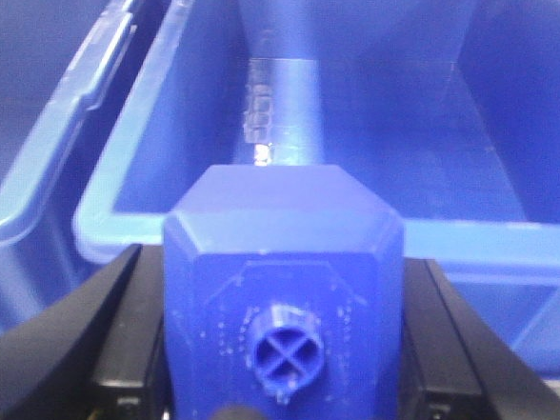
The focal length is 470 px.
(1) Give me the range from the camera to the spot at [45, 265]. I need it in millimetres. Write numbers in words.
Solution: Two hundred sixty-nine millimetres
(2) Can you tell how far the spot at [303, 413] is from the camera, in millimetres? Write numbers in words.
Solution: Eighty-three millimetres
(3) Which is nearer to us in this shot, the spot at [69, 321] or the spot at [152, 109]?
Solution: The spot at [69, 321]
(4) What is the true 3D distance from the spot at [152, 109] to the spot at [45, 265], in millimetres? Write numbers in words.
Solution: One hundred eleven millimetres
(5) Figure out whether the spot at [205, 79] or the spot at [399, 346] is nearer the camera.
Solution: The spot at [399, 346]
